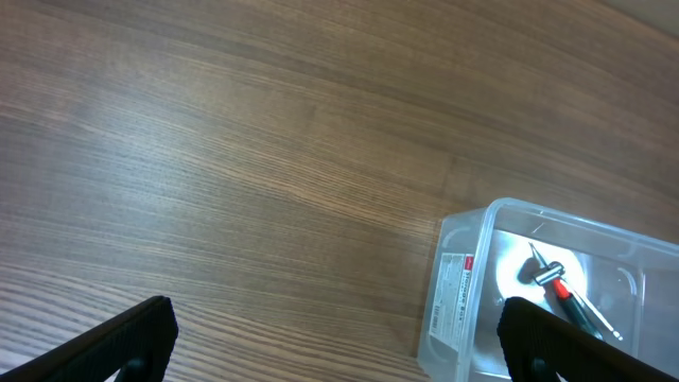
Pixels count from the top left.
Checking point (586, 143) against point (57, 75), the farther from the camera turns out to be point (586, 143).
Measured point to point, point (19, 35) and point (593, 155) are 629 mm apart.
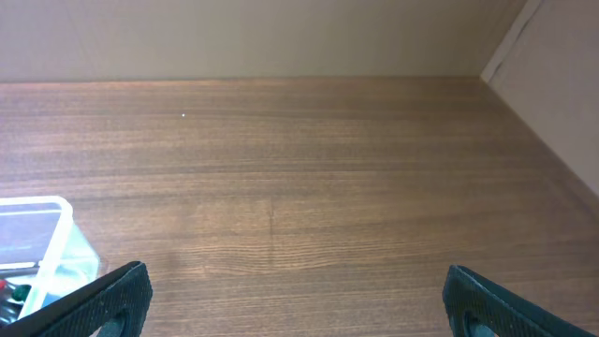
Measured point to point, point (201, 216) and point (153, 236) are 58 mm apart.
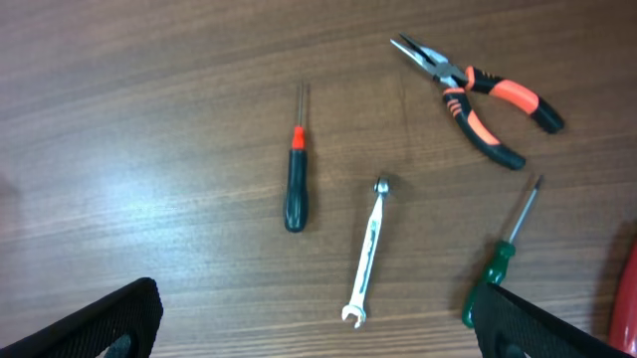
Measured point to point, point (442, 145) and point (43, 187) are 431 mm apart.
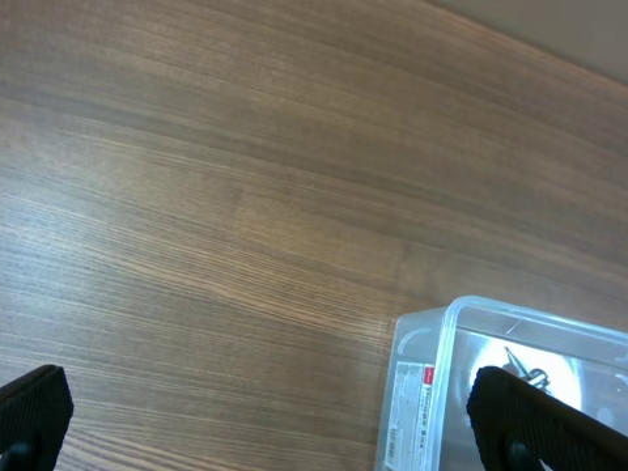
Measured point to point, point (289, 378) and point (363, 258) are 125 mm apart.
